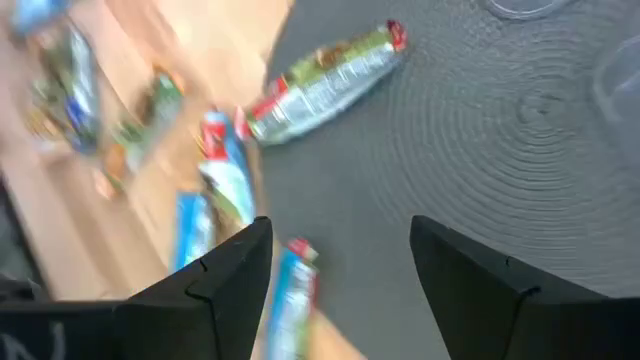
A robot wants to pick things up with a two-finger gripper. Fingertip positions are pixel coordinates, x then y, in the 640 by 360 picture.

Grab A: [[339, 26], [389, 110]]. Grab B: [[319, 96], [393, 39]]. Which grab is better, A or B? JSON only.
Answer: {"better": "A", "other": "too_narrow"}

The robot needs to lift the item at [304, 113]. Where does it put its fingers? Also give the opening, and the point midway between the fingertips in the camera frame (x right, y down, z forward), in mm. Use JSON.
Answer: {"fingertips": [[302, 39], [368, 129]], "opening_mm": 86, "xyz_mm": [10, -68, 228]}

